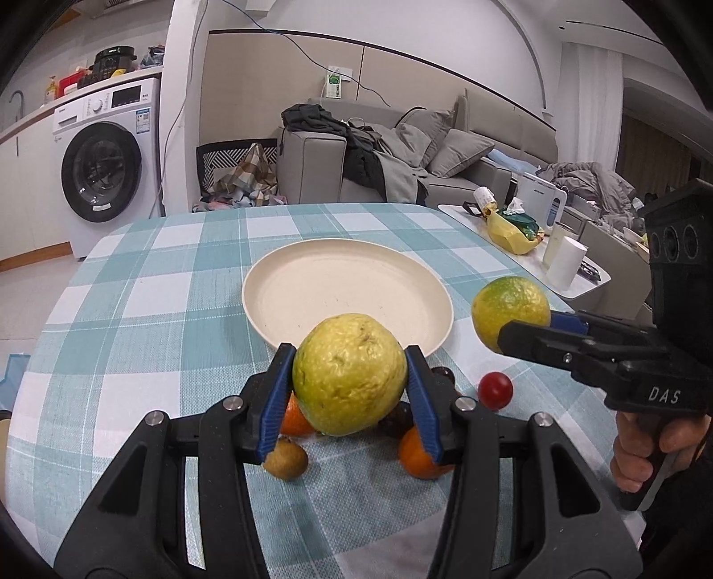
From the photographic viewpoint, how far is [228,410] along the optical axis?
0.227 feet

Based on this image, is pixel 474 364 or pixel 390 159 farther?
pixel 390 159

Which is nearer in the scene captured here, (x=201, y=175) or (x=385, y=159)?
(x=385, y=159)

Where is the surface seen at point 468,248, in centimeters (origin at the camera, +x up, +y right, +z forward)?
(6.0, 23.3, 49.8)

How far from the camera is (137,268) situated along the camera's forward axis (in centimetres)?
32.0

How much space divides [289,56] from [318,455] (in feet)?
6.647

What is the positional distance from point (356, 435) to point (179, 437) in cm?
15.7

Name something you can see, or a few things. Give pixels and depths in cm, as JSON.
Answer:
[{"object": "small kiwi", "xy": [286, 458], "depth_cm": 14.1}, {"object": "cream plate", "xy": [285, 289], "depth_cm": 31.7}, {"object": "cherry tomato", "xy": [495, 390], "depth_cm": 19.8}, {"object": "yellow-green guava", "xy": [350, 374], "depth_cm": 9.3}]

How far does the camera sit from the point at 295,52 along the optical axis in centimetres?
133.7

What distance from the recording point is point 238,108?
1437mm

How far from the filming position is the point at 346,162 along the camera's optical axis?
4.196ft

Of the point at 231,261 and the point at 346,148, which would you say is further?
the point at 346,148

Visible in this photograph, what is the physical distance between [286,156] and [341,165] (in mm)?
413

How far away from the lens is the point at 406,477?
15.9 cm

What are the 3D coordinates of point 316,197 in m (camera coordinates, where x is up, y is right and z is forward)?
(0.406, -0.163, 1.302)

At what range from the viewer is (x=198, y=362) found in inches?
8.69

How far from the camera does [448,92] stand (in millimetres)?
1808

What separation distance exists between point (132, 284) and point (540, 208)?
126.5 cm
